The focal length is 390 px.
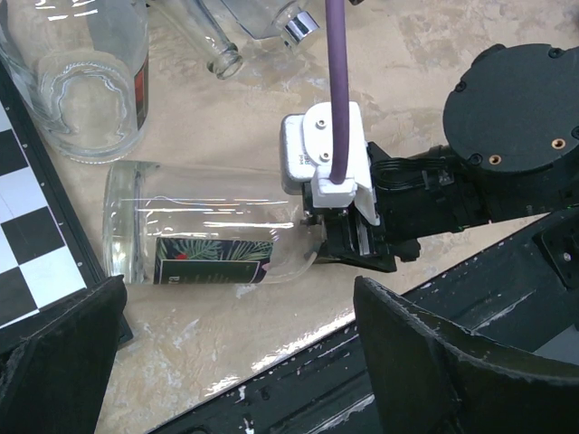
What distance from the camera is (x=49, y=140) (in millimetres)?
304

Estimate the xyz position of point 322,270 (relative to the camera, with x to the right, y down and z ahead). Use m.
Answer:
(0.031, 0.051, 0.375)

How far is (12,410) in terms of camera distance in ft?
0.238

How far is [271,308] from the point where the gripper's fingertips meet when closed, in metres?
0.210

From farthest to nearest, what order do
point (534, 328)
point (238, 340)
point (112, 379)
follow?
point (534, 328), point (238, 340), point (112, 379)

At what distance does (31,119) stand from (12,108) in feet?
0.054

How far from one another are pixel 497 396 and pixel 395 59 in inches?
18.66

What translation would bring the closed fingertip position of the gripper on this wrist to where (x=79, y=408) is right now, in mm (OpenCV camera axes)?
(-39, 27, -46)

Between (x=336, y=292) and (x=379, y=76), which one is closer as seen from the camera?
(x=336, y=292)

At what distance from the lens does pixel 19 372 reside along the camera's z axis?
0.244 ft

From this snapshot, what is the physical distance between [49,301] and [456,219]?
0.287 metres

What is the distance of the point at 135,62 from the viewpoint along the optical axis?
0.239 metres

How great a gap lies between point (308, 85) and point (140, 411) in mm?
351

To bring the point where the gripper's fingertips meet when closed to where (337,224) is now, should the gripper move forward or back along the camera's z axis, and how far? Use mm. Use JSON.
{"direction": "forward", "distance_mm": 106}

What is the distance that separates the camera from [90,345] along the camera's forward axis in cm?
10.9

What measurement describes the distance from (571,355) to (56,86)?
53.9 centimetres

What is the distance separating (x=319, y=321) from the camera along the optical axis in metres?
0.361

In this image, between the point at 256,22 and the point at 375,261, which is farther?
the point at 256,22

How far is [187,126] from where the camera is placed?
0.368 metres

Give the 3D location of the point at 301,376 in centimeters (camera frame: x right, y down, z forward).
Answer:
(1.0, 13.9, 34.0)

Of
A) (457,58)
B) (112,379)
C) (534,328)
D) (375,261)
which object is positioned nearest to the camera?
(375,261)

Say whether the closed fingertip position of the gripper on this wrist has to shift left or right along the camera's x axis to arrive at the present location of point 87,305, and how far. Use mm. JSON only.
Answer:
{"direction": "left", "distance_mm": 39}

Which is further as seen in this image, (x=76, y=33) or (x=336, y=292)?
(x=336, y=292)

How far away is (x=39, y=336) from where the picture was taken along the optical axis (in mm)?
83

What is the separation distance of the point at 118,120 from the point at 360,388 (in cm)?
30.3

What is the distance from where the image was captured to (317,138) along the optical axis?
0.209m

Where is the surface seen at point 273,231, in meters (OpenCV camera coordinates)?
(-0.011, 0.010, 0.266)
